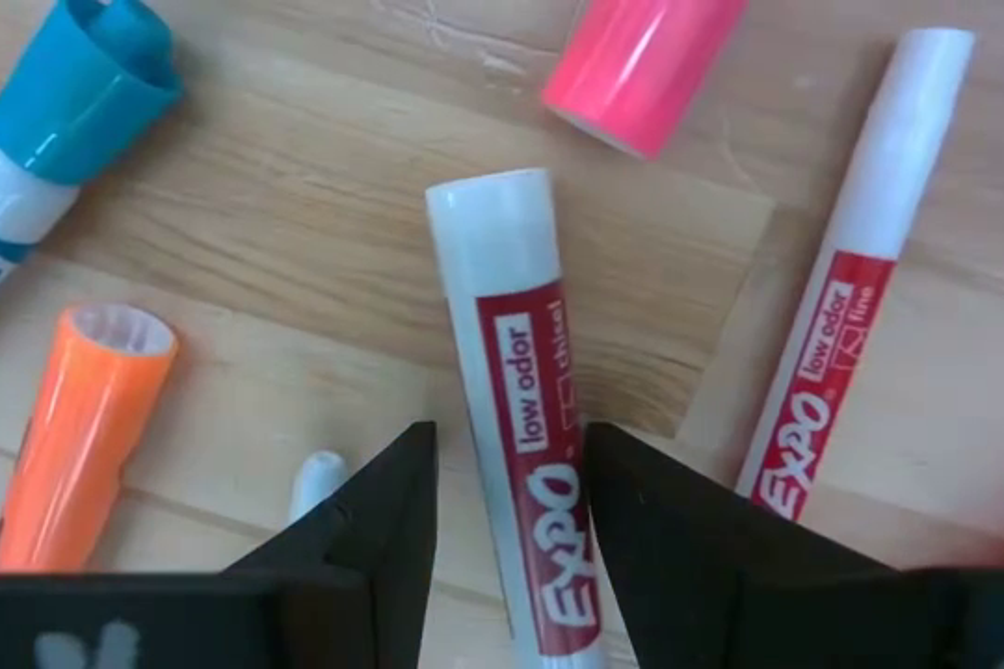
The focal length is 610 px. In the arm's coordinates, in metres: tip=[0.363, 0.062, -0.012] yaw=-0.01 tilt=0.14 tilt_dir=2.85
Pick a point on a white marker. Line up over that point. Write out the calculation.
White marker: pixel (911, 110)
Where the gripper would land: (512, 439)
Error right in the picture ≈ 0.051 m
Error up in the picture ≈ 0.056 m
Picture right, in the arm's axes = (cos(yaw), sin(yaw)) = (cos(-0.01), sin(-0.01)) = (1.000, -0.010)
Picture up, in the arm's axes = (-sin(yaw), cos(yaw)) = (0.010, 1.000)
Move = error right × picture right + error up × picture up = 0.051 × (1.000, -0.010) + 0.056 × (0.010, 1.000) = (0.052, 0.055) m
New position = tip + move = (0.363, 0.062) + (0.052, 0.055) = (0.415, 0.117) m
Distance to move = √(0.052² + 0.055²) = 0.076 m
Lined up before the move (within 0.02 m)? 0.076 ≥ 0.02, so no
